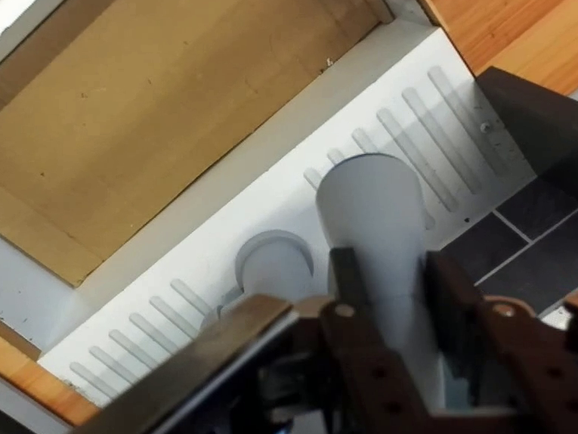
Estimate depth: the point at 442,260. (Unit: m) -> 0.157 m.
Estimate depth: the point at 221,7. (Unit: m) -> 0.383 m.
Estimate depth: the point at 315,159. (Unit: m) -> 0.333 m.
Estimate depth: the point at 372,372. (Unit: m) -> 0.097 m.
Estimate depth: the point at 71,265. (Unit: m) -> 0.454 m.
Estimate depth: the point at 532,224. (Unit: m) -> 0.314 m.
